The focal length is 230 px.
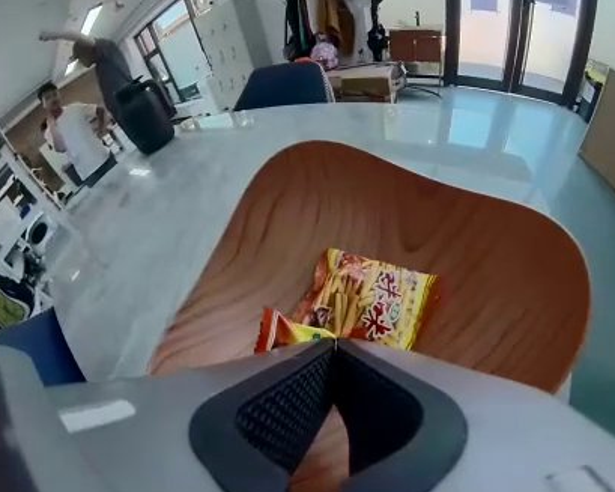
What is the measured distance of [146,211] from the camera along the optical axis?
39.5cm

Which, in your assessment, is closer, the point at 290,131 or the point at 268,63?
the point at 290,131

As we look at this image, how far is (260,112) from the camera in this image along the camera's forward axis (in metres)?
0.562

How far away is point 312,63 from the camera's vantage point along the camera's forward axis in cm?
55.5

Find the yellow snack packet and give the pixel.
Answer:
[369,300]

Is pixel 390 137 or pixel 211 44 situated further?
pixel 211 44

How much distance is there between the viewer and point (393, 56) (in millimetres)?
1879

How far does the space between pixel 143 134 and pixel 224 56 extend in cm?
318.7

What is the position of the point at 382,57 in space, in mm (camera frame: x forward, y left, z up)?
(1925, -761, 2046)

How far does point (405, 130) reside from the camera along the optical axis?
1.116 feet

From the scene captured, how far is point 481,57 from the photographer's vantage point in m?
1.638

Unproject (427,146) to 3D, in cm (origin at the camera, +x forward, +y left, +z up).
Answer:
(29.8, -18.1, 15.2)

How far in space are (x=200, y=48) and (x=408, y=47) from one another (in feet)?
12.748

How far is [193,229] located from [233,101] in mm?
3835

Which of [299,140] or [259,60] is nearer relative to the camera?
[299,140]

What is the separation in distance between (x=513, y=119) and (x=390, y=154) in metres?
2.363

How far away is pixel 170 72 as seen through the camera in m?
4.225

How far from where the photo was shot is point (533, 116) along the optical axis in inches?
55.12

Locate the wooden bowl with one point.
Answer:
(510, 256)

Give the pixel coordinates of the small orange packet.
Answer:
(271, 333)
